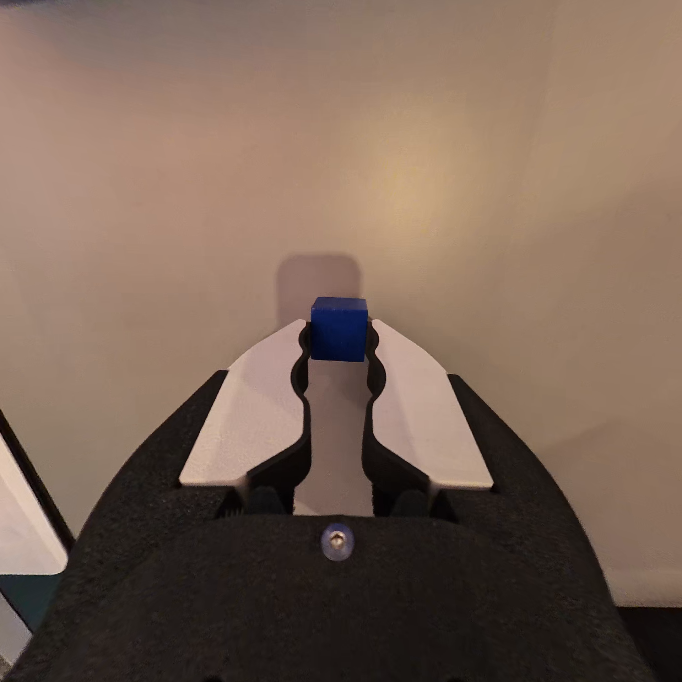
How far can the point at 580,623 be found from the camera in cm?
4.4

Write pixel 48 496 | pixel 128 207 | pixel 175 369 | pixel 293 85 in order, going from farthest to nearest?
pixel 48 496 → pixel 175 369 → pixel 128 207 → pixel 293 85

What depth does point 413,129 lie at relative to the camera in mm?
140

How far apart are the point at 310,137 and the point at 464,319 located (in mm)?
128

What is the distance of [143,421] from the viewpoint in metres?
0.21

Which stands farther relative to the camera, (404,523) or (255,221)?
(255,221)

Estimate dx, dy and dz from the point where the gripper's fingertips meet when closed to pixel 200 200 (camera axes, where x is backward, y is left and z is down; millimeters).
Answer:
(-13, 76, -69)

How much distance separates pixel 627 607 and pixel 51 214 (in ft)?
1.63

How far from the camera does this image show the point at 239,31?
13.2 cm

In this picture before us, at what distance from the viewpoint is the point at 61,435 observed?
0.714 ft

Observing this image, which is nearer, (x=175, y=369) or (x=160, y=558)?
(x=160, y=558)

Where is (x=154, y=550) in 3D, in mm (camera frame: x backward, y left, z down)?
(-51, 33, 37)

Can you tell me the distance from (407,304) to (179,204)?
5.52 inches

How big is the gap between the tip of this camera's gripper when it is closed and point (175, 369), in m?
0.12

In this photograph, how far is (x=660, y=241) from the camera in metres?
0.15

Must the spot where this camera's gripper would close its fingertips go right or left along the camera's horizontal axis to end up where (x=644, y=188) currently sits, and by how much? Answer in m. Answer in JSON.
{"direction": "right", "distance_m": 0.150}

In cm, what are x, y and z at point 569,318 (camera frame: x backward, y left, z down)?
(-16.3, -13.0, -1.3)

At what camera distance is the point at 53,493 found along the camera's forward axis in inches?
9.39

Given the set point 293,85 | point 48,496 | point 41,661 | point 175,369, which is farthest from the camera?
point 48,496

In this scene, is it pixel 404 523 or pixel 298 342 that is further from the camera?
pixel 298 342

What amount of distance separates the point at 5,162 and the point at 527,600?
0.913ft

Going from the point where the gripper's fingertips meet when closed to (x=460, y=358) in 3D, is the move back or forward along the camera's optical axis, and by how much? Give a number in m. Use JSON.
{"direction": "forward", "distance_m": 0.032}

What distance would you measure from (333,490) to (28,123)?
28.5 cm

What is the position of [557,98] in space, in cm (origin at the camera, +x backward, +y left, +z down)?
(-13.2, -10.0, -11.2)

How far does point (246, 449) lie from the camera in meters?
0.07

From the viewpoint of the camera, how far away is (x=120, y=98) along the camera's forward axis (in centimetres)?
14.4

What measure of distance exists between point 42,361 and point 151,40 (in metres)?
0.20
